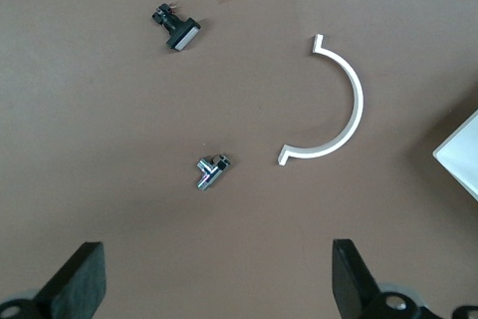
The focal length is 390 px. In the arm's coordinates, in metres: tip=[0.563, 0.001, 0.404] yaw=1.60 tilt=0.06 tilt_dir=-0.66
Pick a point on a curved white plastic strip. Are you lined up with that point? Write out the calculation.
Curved white plastic strip: pixel (329, 148)
Going straight down, the gripper lands at: (248, 108)
Gap right in the image ≈ 0.115 m
Gap up in the image ≈ -0.057 m
Image right, in the arm's axes = (cos(yaw), sin(yaw)) = (cos(1.60), sin(1.60)) = (-0.029, 1.000)
Image up, in the arm's axes = (-sin(yaw), cos(yaw)) = (-1.000, -0.029)
Move = gap right × image right + gap up × image up = 0.115 × (-0.029, 1.000) + (-0.057) × (-1.000, -0.029) = (0.054, 0.117) m
Goal = tip + move = (0.563, 0.001) + (0.054, 0.117) = (0.617, 0.118) m
Length of the move = √(0.054² + 0.117²) = 0.129 m
Lined up (within 0.02 m)? 0.129 ≥ 0.02, so no
